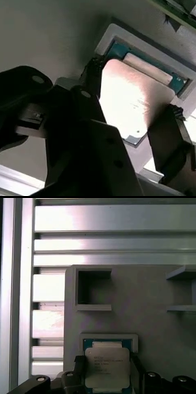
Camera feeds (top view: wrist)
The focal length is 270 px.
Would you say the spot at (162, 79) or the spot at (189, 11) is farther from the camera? It's the spot at (162, 79).
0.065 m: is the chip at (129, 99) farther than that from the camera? Yes.
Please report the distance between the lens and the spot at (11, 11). 0.144 m, roughly.
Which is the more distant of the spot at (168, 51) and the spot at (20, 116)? The spot at (168, 51) is the more distant one.
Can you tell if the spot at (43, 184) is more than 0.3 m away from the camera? No.
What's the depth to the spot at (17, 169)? The camera is 0.205 m from the spot at (17, 169).
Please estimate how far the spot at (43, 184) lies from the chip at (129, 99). It's about 0.120 m.
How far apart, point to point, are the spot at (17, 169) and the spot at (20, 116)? Straight line: 0.118 m.
